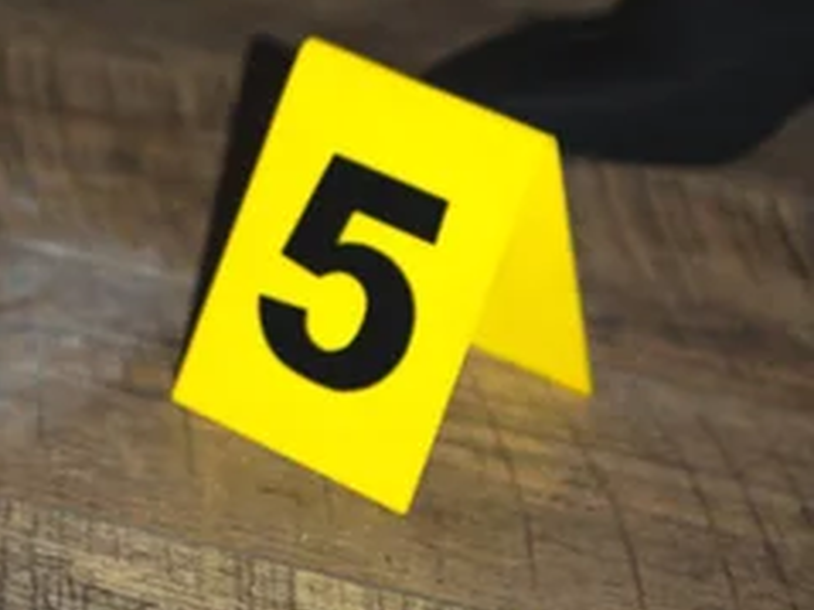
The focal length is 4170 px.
Find the depth of the yellow evidence marker at 383,274.
Answer: 114.8 centimetres
